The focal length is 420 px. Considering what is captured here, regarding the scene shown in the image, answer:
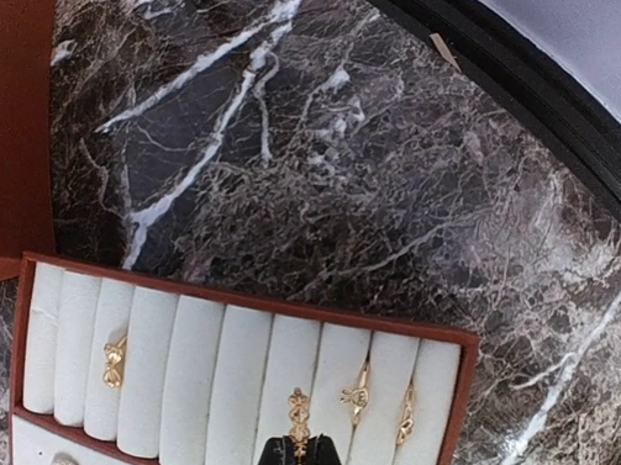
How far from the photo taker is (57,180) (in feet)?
0.519

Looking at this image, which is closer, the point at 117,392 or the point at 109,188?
the point at 117,392

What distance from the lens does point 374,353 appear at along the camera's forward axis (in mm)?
115

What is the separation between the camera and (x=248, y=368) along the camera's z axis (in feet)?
0.385

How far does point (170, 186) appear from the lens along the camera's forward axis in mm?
152

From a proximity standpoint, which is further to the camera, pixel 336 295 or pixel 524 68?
pixel 524 68

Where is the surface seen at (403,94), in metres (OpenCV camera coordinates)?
(0.034, -0.051, 0.148)

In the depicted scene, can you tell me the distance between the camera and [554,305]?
0.132m

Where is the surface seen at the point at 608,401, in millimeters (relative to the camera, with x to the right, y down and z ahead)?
(113, 63, 124)

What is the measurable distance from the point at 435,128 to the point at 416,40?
0.126 feet

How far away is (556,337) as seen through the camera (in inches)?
5.11

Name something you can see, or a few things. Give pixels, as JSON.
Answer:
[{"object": "gold ring", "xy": [299, 415]}, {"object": "ring tray", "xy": [447, 357]}]

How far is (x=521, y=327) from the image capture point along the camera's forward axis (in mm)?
132

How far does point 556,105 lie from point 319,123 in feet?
0.349

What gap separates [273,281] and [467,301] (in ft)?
0.218

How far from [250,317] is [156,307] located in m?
0.030

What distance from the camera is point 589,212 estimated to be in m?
0.134

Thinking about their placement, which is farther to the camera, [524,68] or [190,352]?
[524,68]
